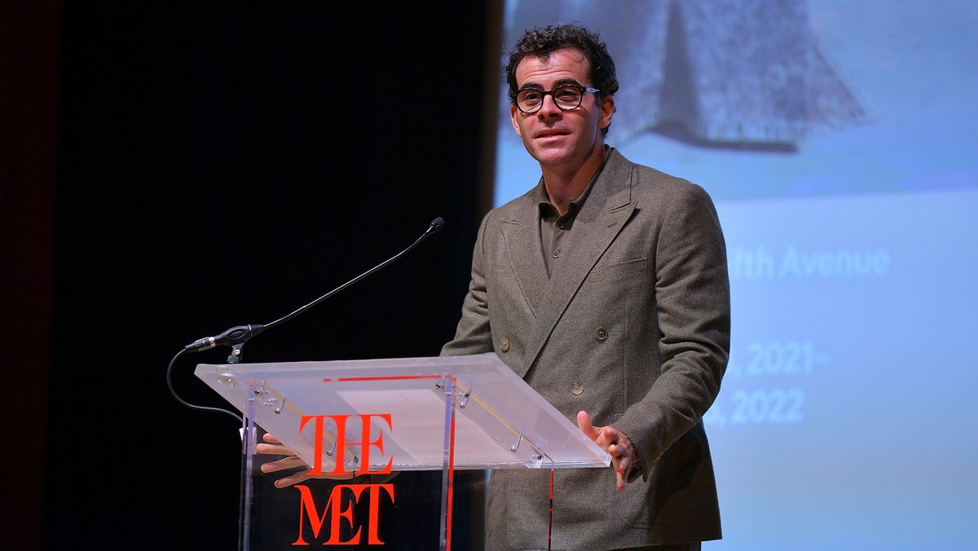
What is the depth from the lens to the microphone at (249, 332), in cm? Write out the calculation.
Opposite edges: (175, 358), (444, 222)
True size across the view ≈ 44.6 cm
Size in pixels = √((444 − 175)² + (358 − 222)²) = 301 px
Focal length ≈ 5940 px
Depth = focal length × true size ÷ size in pixels = 5940 × 44.6 ÷ 301 = 880.1 cm
